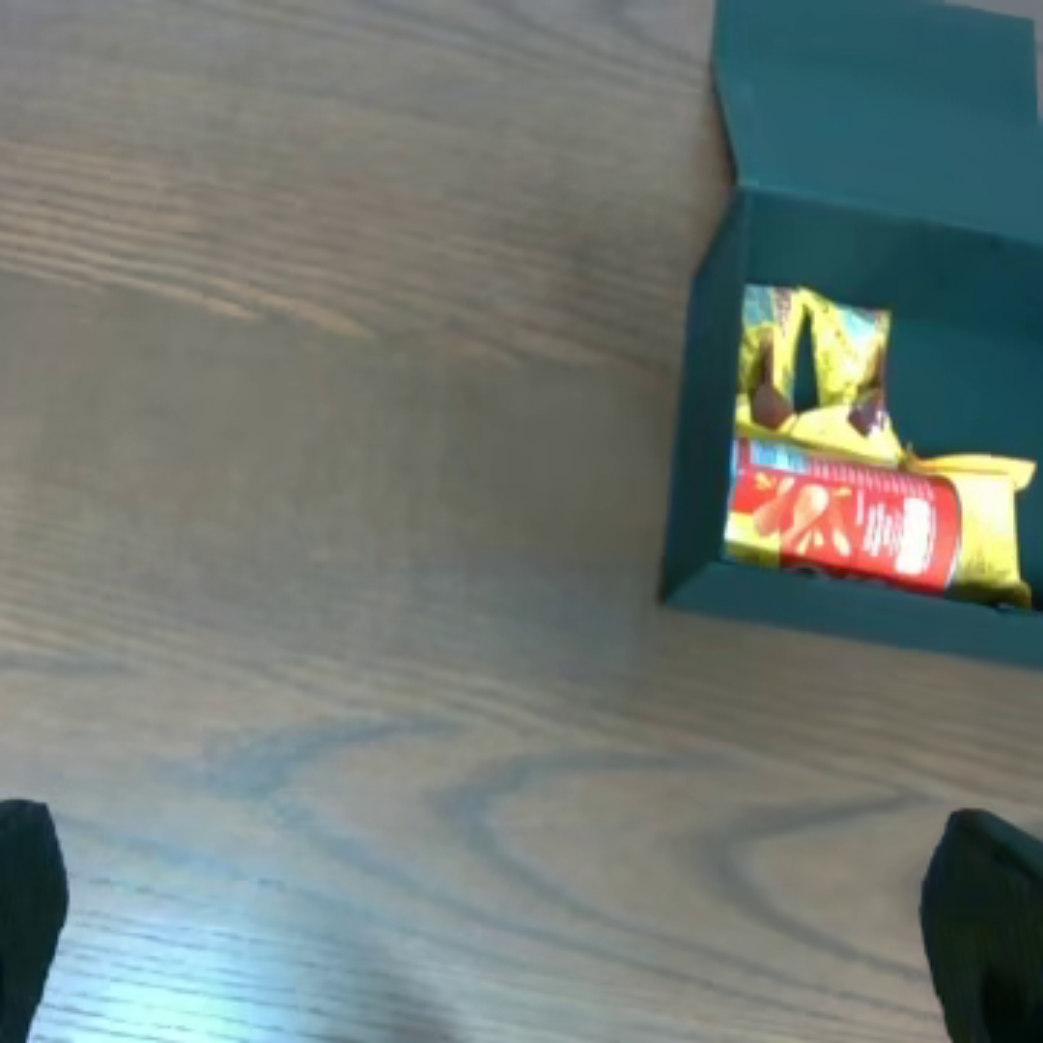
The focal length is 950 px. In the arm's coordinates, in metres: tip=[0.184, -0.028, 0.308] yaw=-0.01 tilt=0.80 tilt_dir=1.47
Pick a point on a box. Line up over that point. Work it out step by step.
Box: at (922, 207)
Spot straight below the gripper: (410, 856)
Offset right in the image ≈ 0.219 m
Offset up in the image ≈ 0.280 m
Image right, in the arm's axes = (cos(yaw), sin(yaw)) = (cos(-0.01), sin(-0.01)) = (1.000, -0.010)
Image up, in the arm's axes = (-sin(yaw), cos(yaw)) = (0.010, 1.000)
Move = offset right × image right + offset up × image up = 0.219 × (1.000, -0.010) + 0.280 × (0.010, 1.000) = (0.222, 0.278) m
New position = tip + move = (0.184, -0.028) + (0.222, 0.278) = (0.406, 0.250) m
Length of the move = √(0.222² + 0.278²) = 0.356 m
Lined up before moving (within 0.02 m)? 0.356 ≥ 0.02, so no
